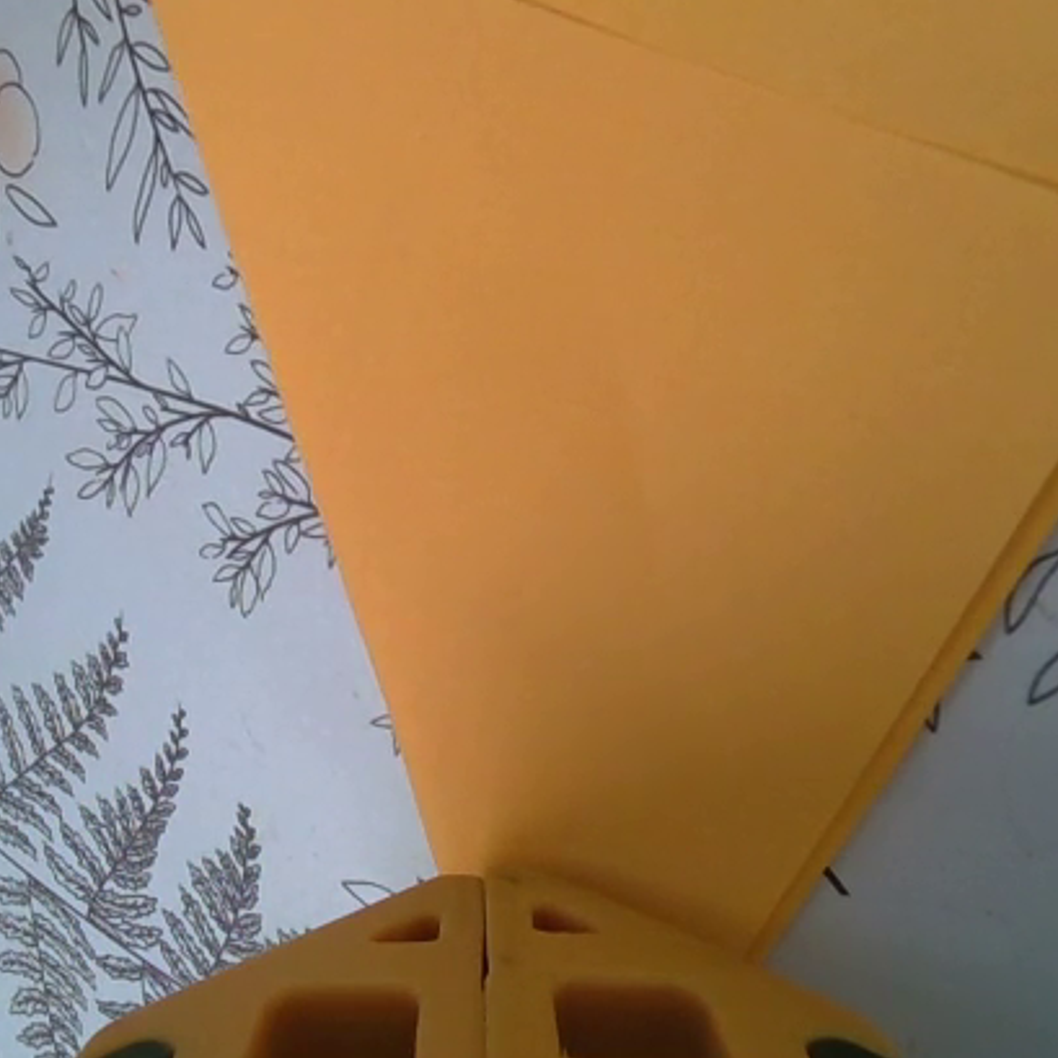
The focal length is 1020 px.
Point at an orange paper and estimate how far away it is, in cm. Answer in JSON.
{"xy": [699, 381], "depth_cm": 7.6}
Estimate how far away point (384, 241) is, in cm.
8.8
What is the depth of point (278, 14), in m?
0.09
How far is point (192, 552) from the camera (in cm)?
10.8
